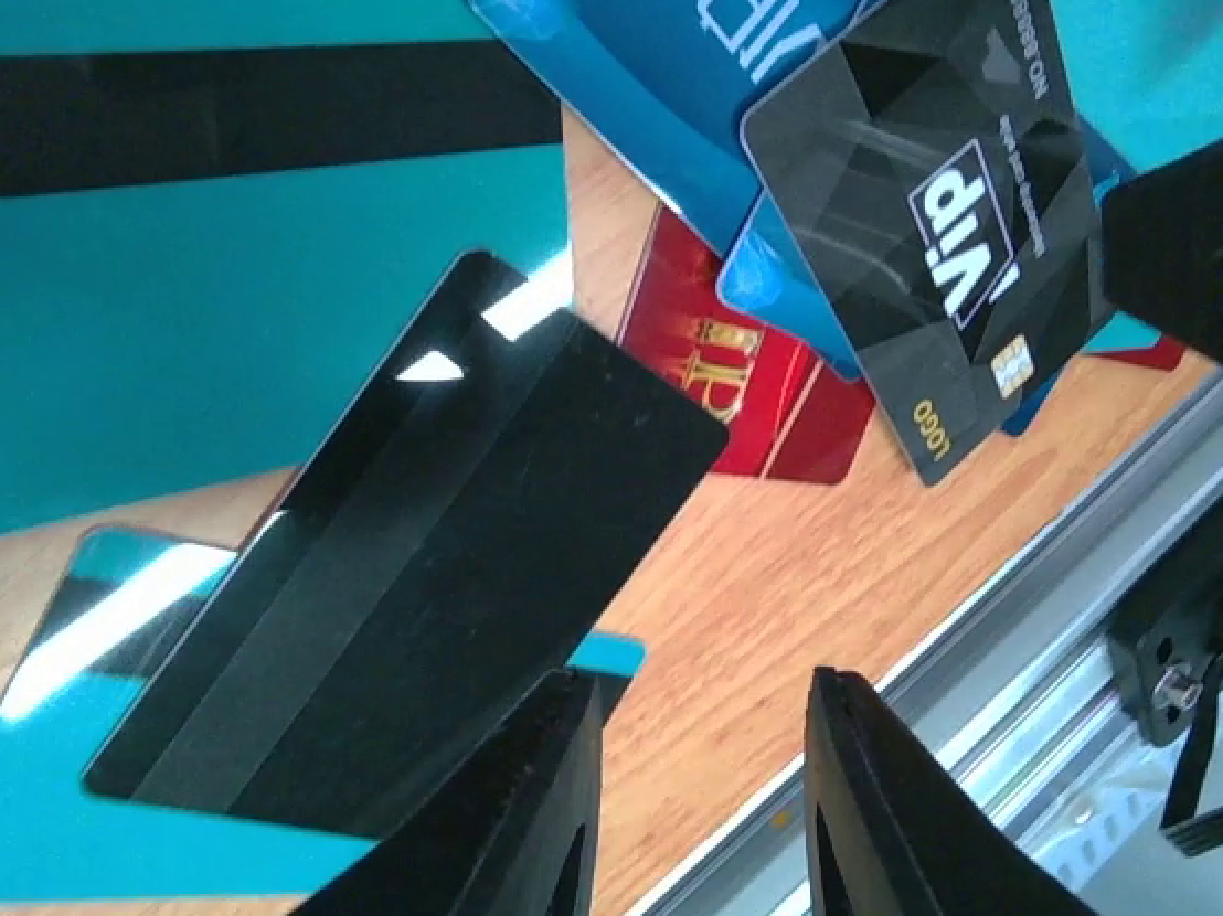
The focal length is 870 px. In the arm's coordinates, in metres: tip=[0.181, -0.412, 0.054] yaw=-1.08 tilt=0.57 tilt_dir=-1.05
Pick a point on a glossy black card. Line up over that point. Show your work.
Glossy black card: at (407, 594)
Going straight down, the gripper lands at: (550, 534)
Gap right in the picture ~ -0.022 m
Gap up in the picture ~ -0.003 m
Picture right, in the arm's axes = (cos(yaw), sin(yaw)) = (cos(-1.08), sin(-1.08)) = (0.471, -0.882)
Picture up, in the arm's axes = (-sin(yaw), cos(yaw)) = (0.882, 0.471)
Move = gap right * picture right + gap up * picture up = -0.022 * (0.471, -0.882) + (-0.003) * (0.882, 0.471) = (-0.013, 0.018) m
Target = tip + move = (0.181, -0.412) + (-0.013, 0.018) = (0.168, -0.394) m
Distance to move = sqrt((-0.013)**2 + 0.018**2) = 0.022 m
Lined up to begin with (within 0.02 m)? 0.022 >= 0.02, so no
